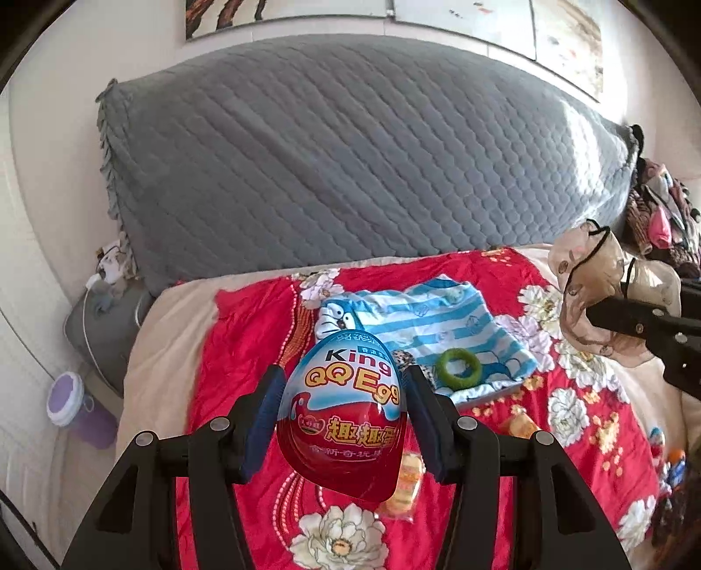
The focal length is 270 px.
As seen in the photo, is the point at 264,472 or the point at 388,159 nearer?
the point at 264,472

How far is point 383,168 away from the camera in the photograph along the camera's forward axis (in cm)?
58.0

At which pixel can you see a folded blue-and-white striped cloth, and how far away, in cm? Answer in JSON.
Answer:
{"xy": [430, 324], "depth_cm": 49.5}

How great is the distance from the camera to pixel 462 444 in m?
0.066

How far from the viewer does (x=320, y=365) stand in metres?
0.095

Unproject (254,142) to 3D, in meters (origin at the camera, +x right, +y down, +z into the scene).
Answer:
(-0.202, -0.346, 0.498)

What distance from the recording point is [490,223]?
2.290 ft

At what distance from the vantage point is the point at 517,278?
0.555m

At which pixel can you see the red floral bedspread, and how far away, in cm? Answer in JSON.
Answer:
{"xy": [246, 350], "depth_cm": 45.2}

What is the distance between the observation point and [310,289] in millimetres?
566

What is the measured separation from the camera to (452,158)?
1.910 ft

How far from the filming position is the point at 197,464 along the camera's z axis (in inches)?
2.10

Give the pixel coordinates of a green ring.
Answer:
[460,367]

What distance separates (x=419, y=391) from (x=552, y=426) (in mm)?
411

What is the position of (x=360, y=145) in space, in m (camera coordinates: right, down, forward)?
(0.032, -0.352, 0.544)

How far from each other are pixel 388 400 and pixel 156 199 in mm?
693

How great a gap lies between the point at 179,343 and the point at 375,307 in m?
0.404

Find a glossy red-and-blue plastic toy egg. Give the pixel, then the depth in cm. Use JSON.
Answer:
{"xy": [344, 416], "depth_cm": 8.2}

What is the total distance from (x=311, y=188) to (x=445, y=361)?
0.462 meters

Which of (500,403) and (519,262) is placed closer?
(500,403)

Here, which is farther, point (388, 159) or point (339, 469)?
point (388, 159)
